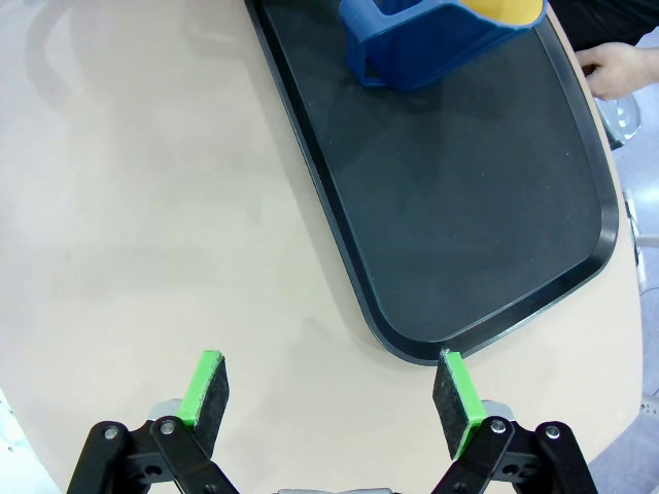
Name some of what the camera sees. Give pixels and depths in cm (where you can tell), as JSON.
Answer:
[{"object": "tray", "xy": [464, 207], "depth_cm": 25.3}, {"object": "mug", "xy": [443, 37]}]

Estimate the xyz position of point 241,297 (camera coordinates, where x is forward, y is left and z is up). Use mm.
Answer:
(233, 58, -27)

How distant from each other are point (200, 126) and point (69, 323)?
0.166 metres

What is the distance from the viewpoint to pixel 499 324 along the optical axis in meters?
0.255

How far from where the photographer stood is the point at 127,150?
21.6 centimetres

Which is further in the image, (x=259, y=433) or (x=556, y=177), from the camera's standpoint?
(x=556, y=177)

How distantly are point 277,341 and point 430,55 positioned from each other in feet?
0.647

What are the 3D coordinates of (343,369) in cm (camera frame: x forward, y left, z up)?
(24.6, -0.9, -7.9)

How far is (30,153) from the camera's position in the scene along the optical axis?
0.660 ft

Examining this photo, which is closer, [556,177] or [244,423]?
[244,423]

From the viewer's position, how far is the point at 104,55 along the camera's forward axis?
0.207 m

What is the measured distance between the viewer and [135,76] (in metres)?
0.213

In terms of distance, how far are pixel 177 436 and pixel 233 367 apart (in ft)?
0.513

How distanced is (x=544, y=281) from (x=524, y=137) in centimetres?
11.8

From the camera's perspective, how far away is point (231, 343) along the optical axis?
9.17 inches

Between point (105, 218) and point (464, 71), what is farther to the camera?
point (464, 71)

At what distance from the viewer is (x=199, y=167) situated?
0.738 ft

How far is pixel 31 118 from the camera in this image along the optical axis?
0.199 m
